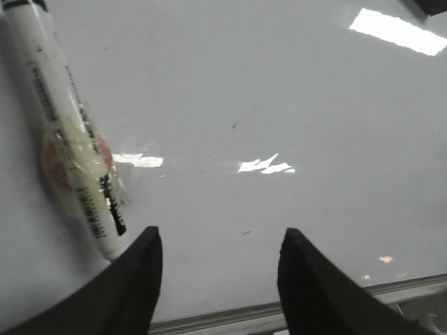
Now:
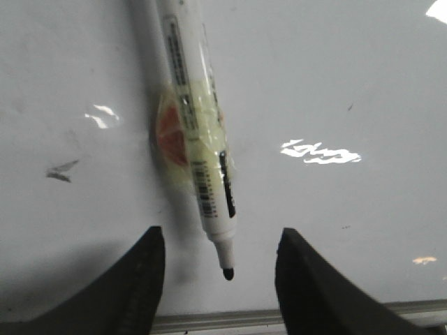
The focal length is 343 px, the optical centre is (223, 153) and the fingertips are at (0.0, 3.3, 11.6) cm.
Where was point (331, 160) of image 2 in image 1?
[224, 172]
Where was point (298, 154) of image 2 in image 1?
[191, 171]
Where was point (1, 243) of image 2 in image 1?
out of view
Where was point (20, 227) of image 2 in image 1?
out of view
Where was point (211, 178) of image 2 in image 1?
[94, 202]
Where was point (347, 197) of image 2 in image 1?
[245, 204]
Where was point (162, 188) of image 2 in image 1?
[58, 217]
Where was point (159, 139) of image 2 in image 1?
[46, 172]
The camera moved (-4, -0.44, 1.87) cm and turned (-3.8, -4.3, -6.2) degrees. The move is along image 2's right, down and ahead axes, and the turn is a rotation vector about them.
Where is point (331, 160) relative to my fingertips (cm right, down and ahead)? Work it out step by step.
In image 1: (224, 172)
Lens distortion: small
With the camera's turn undone = (224, 172) rotated by (3.8, 4.3, 6.2) degrees = (249, 151)
Shift in x = 249 - 331 = -82 px
Pixels from centre = 249 - 223 = 26 px
Depth = (focal length · move right - pixels from centre · move ahead) / shift = (343 · (-4) - 26 · 1.87) / (-82) = (-1372 - 48.62) / (-82) = -1420.62 / (-82) = 17.3 cm
Right of the camera = (x - centre x) · depth / focal length = (331 - 223) · 17.3 / 343 = 5.4 cm
Down from the camera = (y - centre y) · depth / focal length = (160 - 153) · 17.3 / 343 = 0.4 cm
Offset = (right, down, depth) - fingertips = (5.4, 0.4, 17.3) - (0.0, 3.3, 11.6) = (5.4, -2.9, 5.7) cm
Between the fingers? no
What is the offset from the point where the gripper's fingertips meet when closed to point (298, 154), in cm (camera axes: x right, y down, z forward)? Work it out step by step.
In image 1: (191, 171)
Lens distortion: small
With the camera's turn undone = (191, 171) rotated by (3.8, 4.3, 6.2) degrees = (216, 146)
Shift in x = 216 - 298 = -82 px
Pixels from centre = 216 - 223 = -7 px
Depth = (focal length · move right - pixels from centre · move ahead) / shift = (343 · (-4) - (-7) · 1.87) / (-82) = (-1372 - (-13.09)) / (-82) = -1358.91 / (-82) = 16.6 cm
Right of the camera = (x - centre x) · depth / focal length = (298 - 223) · 16.6 / 343 = 3.6 cm
Down from the camera = (y - centre y) · depth / focal length = (154 - 153) · 16.6 / 343 = 0.0 cm
Offset = (right, down, depth) - fingertips = (3.6, 0.0, 16.6) - (0.0, 3.3, 11.6) = (3.6, -3.3, 5.0) cm
Between the fingers? no
